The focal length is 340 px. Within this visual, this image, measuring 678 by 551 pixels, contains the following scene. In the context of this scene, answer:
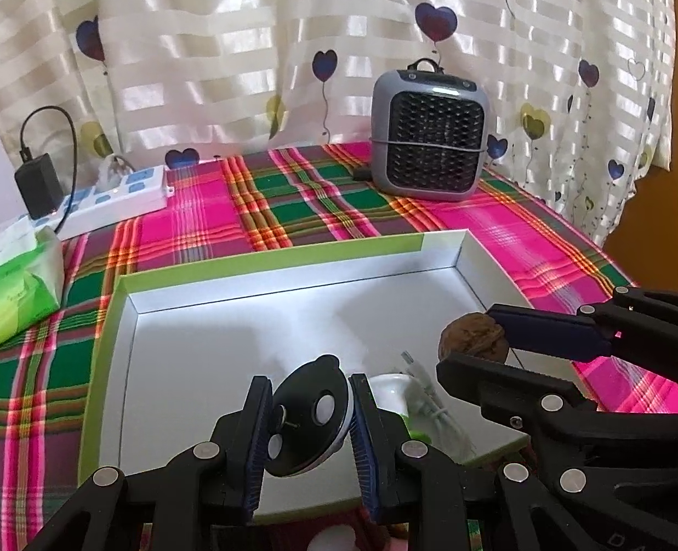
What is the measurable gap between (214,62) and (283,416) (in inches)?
15.68

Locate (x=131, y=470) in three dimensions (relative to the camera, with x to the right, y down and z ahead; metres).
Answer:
(-0.101, 0.095, 0.122)

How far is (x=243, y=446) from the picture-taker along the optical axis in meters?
0.08

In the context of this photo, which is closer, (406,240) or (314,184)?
(406,240)

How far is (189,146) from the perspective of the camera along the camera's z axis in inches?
15.39

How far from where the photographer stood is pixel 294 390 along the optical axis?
111 millimetres

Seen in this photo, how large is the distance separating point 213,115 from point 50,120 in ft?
0.72

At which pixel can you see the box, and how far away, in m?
(254, 261), 0.202 m

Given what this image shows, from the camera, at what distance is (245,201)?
325 millimetres

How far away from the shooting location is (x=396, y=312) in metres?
0.22

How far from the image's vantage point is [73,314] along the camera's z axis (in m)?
0.20

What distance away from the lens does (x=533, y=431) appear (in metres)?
0.08

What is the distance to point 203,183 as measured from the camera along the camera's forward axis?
365 mm

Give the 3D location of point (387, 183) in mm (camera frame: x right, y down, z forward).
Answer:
(50, -93, 330)

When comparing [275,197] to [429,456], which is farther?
[275,197]

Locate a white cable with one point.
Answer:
(435, 399)

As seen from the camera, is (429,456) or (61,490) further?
(61,490)

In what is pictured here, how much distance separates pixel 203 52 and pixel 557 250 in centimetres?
44.7

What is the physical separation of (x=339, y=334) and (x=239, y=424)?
11.8 cm

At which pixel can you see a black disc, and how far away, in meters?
(308, 431), 0.097 meters
